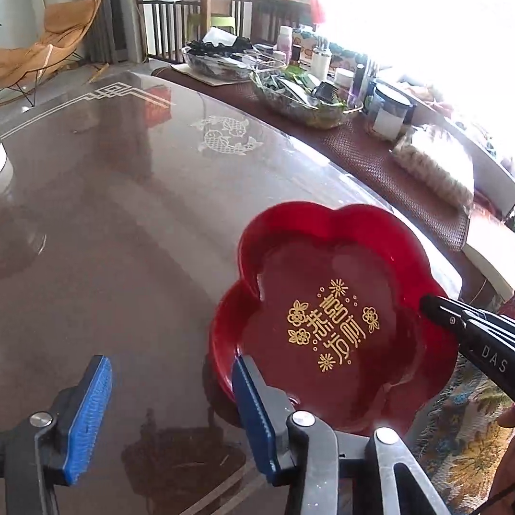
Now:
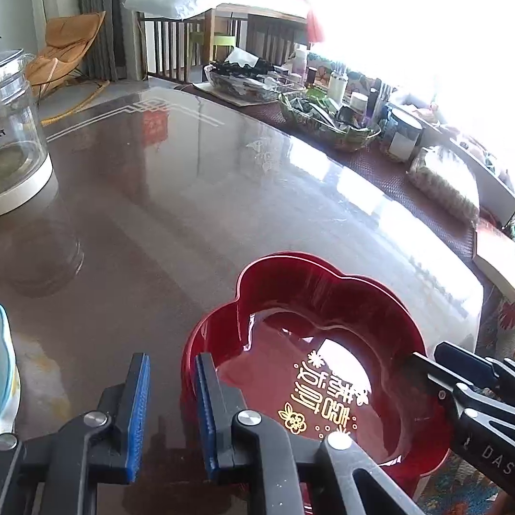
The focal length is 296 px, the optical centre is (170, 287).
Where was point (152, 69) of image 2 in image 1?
[152, 51]
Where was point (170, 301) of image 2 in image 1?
[71, 282]
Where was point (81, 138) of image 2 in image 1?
[39, 128]
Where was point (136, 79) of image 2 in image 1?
[136, 62]
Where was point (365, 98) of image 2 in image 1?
[351, 74]
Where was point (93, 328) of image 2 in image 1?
[6, 305]
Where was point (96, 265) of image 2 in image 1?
[19, 249]
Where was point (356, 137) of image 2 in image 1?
[329, 113]
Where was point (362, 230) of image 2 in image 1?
hidden
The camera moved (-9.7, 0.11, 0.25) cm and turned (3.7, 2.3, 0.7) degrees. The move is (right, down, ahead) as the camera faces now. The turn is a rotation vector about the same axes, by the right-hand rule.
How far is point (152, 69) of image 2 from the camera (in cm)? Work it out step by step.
Same point in image 1: (152, 51)
Lens distortion: too large to triangulate
Depth by eye ~ 184.0 cm
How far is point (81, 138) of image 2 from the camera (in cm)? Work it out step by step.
Same point in image 1: (39, 128)
Lens distortion: too large to triangulate
Depth by eye ~ 40.9 cm
